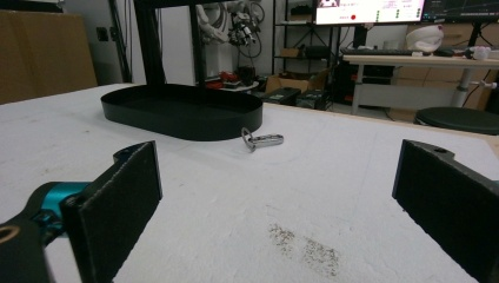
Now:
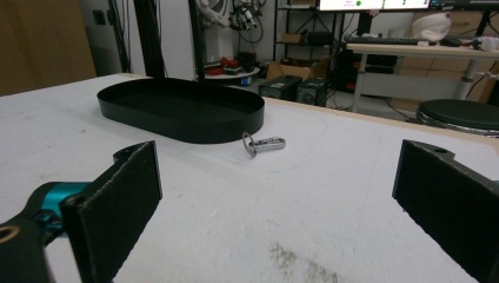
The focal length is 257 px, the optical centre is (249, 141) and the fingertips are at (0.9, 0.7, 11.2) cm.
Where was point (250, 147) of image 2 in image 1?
[249, 142]
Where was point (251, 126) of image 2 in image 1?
[250, 124]
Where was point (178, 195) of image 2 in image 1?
[179, 184]
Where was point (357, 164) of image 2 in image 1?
[353, 156]
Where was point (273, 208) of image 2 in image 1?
[272, 194]
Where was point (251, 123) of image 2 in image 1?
[250, 119]
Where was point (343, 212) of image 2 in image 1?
[340, 197]
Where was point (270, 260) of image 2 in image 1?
[268, 238]
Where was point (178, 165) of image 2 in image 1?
[179, 159]
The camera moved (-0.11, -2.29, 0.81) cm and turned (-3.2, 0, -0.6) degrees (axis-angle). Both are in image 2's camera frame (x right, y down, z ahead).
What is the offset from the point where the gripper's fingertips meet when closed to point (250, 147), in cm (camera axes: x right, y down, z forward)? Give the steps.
In image 1: (249, 142)
Lens distortion: small
With the camera's turn undone = (249, 142) rotated by (3.2, 0, 0.6) degrees = (249, 128)
Shift in y = 128 - 147 = -19 px
Pixels from centre = 128 - 141 = -13 px
Depth = (focal length × move down - pixels from centre × move ahead) / shift = (257 × (-2.29) - (-13) × 0.81) / (-19) = (-588.53 - (-10.53)) / (-19) = -578 / (-19) = 30.4 cm
Right of the camera = (x - centre x) × depth / focal length = (250 - 249) × 30.4 / 257 = 0.1 cm
Down from the camera = (y - centre y) × depth / focal length = (147 - 141) × 30.4 / 257 = 0.7 cm
From the fingertips = (right, down, depth) - fingertips = (0.1, 0.7, 30.4) - (0.9, 0.7, 11.2) = (-0.8, 0.0, 19.2) cm
Between the fingers? no
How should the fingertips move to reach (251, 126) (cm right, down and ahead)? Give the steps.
In image 1: (250, 124)
Lens distortion: small
With the camera's turn undone = (250, 124) rotated by (3.2, 0, 0.6) degrees = (250, 110)
Shift in y = 110 - 126 = -16 px
Pixels from centre = 110 - 141 = -31 px
Depth = (focal length × move down - pixels from centre × move ahead) / shift = (257 × (-2.29) - (-31) × 0.81) / (-16) = (-588.53 - (-25.11)) / (-16) = -563.42 / (-16) = 35.2 cm
Right of the camera = (x - centre x) × depth / focal length = (251 - 249) × 35.2 / 257 = 0.3 cm
Down from the camera = (y - centre y) × depth / focal length = (126 - 141) × 35.2 / 257 = -2.1 cm
From the fingertips = (right, down, depth) - fingertips = (0.3, -2.1, 35.2) - (0.9, 0.7, 11.2) = (-0.6, -2.8, 24.0) cm
Between the fingers? no
